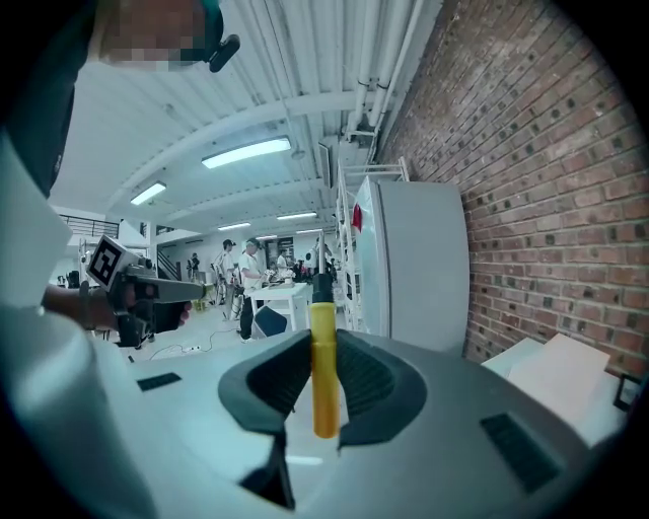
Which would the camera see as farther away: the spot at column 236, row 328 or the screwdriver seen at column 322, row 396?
the spot at column 236, row 328
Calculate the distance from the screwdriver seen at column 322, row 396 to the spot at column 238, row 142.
267.5 centimetres
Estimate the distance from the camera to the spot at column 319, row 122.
162.0 centimetres
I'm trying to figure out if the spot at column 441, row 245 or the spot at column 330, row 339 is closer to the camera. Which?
the spot at column 330, row 339
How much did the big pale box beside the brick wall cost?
Can't tell from the photo.
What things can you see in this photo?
I can see a gripper with a yellow-and-black tool, a brick wall, a big pale cabinet-like box, a white table, ceiling lights and several people.
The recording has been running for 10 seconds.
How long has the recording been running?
It has been running for 10 seconds.
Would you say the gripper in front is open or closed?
Closed
